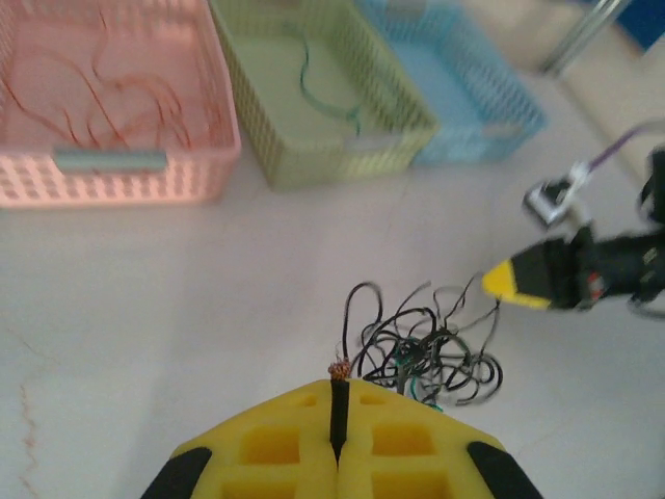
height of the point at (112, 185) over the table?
~0.037 m
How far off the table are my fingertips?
~0.261 m
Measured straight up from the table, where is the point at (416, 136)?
~0.079 m
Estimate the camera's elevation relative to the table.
~0.353 m
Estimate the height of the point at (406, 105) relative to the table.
~0.062 m
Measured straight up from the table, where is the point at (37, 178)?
~0.049 m
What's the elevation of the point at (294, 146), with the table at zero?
~0.079 m
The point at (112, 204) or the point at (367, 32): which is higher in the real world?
the point at (367, 32)
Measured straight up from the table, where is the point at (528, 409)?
~0.000 m
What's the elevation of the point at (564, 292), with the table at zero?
~0.107 m
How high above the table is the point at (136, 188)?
~0.030 m
